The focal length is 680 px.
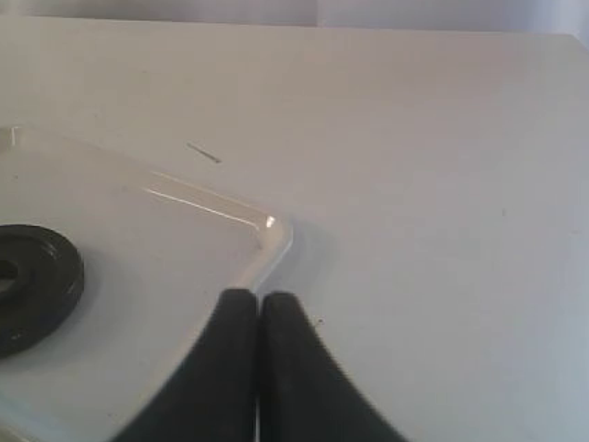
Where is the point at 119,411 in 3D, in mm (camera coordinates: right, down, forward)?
(-82, 88, 326)

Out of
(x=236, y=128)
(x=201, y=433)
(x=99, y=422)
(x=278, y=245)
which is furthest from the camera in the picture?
(x=236, y=128)

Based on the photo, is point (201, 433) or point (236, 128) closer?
point (201, 433)

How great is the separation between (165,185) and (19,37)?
12.92 inches

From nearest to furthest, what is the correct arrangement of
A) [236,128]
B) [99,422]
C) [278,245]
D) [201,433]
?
[201,433] < [99,422] < [278,245] < [236,128]

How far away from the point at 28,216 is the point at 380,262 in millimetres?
228

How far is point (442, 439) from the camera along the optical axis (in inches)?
12.62

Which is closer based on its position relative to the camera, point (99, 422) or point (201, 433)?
point (201, 433)

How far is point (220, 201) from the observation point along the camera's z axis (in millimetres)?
454

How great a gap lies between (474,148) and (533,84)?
0.13 m

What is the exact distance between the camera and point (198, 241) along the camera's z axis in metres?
0.42

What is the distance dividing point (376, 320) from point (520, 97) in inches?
11.99

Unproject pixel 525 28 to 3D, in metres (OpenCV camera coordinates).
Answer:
(0.238, -0.200, 0.703)

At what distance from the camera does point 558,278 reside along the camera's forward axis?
0.41m

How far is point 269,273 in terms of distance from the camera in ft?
1.32

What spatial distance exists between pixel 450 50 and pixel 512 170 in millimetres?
214

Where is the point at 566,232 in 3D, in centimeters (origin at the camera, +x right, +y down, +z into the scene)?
(17.0, 0.6, 44.1)

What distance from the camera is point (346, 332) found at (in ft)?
1.21

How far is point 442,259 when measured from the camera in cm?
41.8

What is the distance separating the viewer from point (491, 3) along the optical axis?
27.14 inches

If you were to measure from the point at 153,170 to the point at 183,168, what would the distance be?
2.3 cm

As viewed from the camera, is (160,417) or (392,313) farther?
(392,313)

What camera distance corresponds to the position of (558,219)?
1.481 feet
